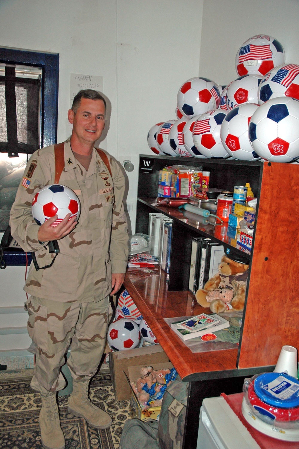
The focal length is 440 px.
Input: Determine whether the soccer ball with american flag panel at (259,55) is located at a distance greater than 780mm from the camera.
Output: yes
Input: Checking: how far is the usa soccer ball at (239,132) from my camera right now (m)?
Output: Looks like 1.633m.
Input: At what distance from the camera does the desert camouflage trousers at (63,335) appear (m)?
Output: 2.049m.
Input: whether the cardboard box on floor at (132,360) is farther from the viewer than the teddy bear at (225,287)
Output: yes
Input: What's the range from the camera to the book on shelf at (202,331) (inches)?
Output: Its depth is about 69.4in.
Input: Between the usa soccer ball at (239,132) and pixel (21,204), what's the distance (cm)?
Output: 99.6cm or so.
